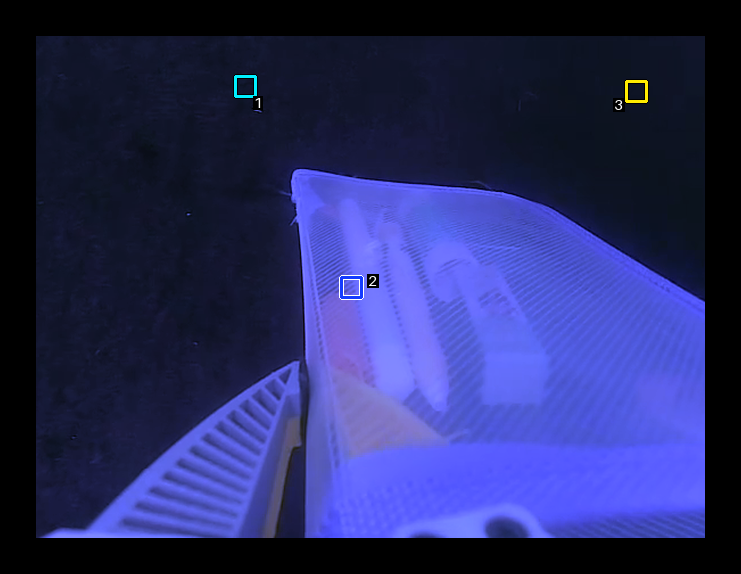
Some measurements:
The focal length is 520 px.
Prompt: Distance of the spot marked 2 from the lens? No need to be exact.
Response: 7 inches

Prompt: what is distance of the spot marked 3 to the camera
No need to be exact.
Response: 11 inches

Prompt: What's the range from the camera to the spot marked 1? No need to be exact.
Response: 10 inches

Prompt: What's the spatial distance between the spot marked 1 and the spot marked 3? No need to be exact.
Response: 8 inches

